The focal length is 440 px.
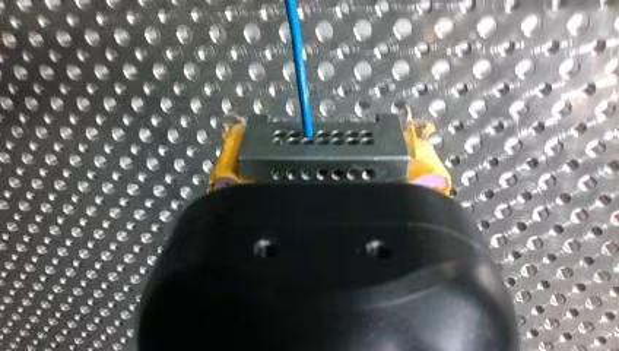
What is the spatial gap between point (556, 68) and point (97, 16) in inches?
9.84

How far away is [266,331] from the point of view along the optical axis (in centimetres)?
6.2

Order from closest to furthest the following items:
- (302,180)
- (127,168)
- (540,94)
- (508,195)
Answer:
(302,180), (540,94), (508,195), (127,168)

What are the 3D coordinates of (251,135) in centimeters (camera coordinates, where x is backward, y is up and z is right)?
(-12.0, 1.2, -1.5)

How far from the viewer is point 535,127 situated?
23.2 cm

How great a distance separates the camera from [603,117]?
0.221m

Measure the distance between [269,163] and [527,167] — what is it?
185mm

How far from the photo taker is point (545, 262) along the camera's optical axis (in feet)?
0.865

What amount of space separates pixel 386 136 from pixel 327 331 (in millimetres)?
68

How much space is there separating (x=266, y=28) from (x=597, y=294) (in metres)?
0.251

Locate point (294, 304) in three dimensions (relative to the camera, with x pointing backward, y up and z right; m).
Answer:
(-0.063, -0.018, -0.002)

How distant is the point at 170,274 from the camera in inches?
2.79

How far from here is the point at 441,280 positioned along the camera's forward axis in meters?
0.067

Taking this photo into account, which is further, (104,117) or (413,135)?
(104,117)

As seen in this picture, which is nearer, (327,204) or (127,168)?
(327,204)

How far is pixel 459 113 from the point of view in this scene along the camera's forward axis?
0.235 meters

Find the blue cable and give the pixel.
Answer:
[297, 59]

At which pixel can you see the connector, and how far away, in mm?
(321, 145), 115 mm

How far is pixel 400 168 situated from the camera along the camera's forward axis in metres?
0.111
